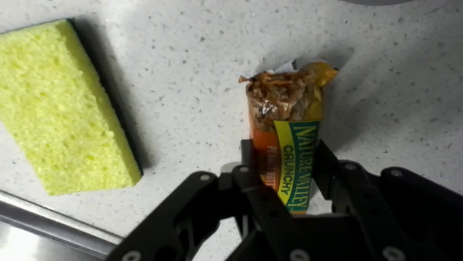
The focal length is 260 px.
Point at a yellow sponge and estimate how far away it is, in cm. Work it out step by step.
Pixel: (64, 112)
Edges: (19, 30), (90, 190)
Apparent span = √((90 - 19)² + (190 - 30)²) = 175 px
True span ≈ 10.6 cm
Distance = focal length × true span / apparent span = 260 × 10.6 / 175 = 15.7 cm
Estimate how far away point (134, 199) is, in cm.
21.6
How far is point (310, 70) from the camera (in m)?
0.134
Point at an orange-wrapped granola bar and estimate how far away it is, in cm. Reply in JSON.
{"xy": [285, 103], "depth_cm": 13.6}
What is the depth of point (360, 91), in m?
0.157
